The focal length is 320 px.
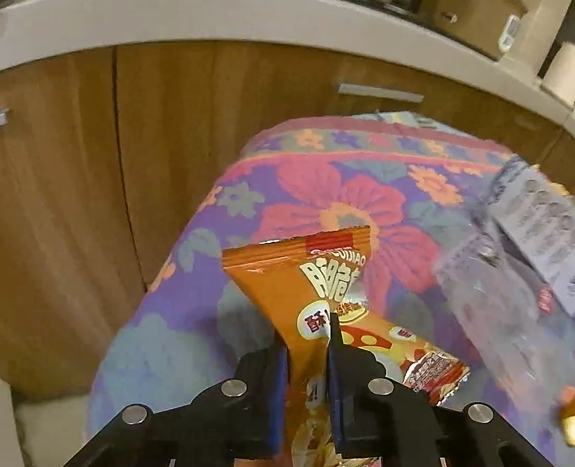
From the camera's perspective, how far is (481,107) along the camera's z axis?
1.502 feet

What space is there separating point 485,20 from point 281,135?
826 mm

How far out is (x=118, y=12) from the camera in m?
0.169

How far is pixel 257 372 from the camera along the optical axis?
8.5 centimetres

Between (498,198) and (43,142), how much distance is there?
386mm

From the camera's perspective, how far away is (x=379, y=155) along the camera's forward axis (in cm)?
27.3

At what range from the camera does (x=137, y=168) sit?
28.9 centimetres

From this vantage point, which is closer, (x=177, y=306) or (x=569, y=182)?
(x=177, y=306)

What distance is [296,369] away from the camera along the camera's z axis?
102 millimetres

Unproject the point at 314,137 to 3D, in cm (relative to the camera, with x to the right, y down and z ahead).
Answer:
(2.3, -8.4, 27.1)

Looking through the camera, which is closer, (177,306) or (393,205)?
(177,306)

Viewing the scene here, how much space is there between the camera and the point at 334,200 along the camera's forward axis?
217mm

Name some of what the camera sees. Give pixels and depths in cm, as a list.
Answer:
- orange panda snack packet [330,313]: 11.4 cm
- floral tablecloth [340,192]: 22.4 cm

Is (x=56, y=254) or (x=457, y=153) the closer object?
(x=56, y=254)

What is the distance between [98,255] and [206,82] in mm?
225

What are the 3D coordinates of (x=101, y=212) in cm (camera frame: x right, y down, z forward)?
(-19.3, -2.3, 29.5)

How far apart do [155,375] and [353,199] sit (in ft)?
0.548

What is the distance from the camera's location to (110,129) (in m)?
0.243
